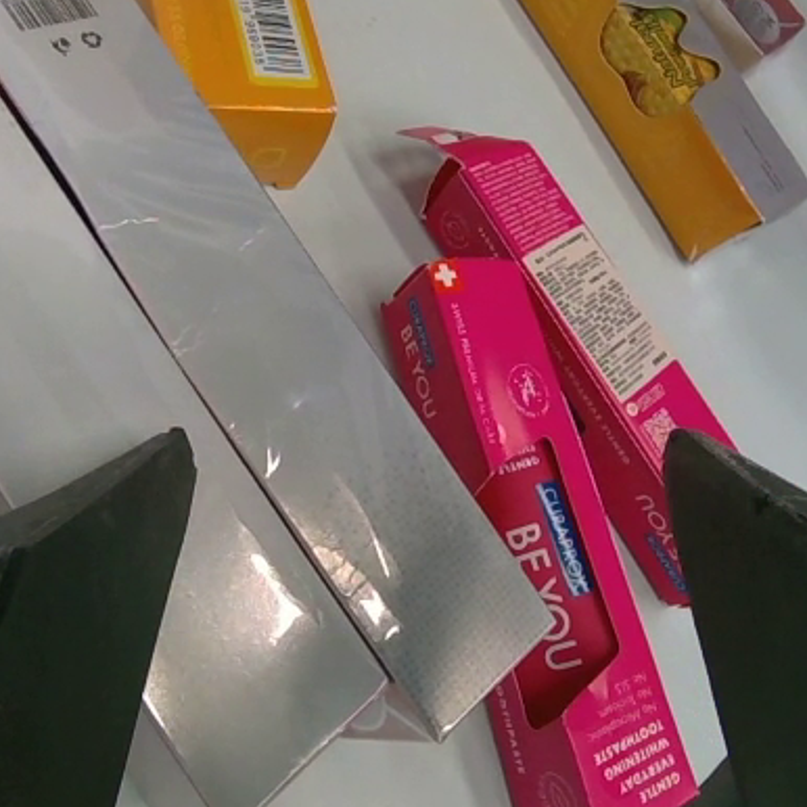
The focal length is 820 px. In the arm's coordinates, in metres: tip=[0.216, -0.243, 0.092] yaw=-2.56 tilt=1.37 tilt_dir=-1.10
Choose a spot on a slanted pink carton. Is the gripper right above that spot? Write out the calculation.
Slanted pink carton: pixel (596, 757)
Where the gripper would land: (359, 493)
Offset right in the picture ≈ 0.078 m
Offset up in the picture ≈ -0.050 m
Picture right, in the arm's axes = (cos(yaw), sin(yaw)) = (cos(-2.56), sin(-2.56)) = (-0.836, -0.549)
Picture up, in the arm's axes = (-sin(yaw), cos(yaw)) = (0.549, -0.836)
Move = offset right · picture right + offset up · picture up = 0.078 · (-0.836, -0.549) + (-0.050) · (0.549, -0.836) = (-0.093, -0.001) m
New position = tip + move = (0.216, -0.243) + (-0.093, -0.001) = (0.123, -0.244) m
Distance to move = √((-0.093)² + (-0.001)²) = 0.093 m
Lined up (within 0.02 m)? 0.093 ≥ 0.02, so no
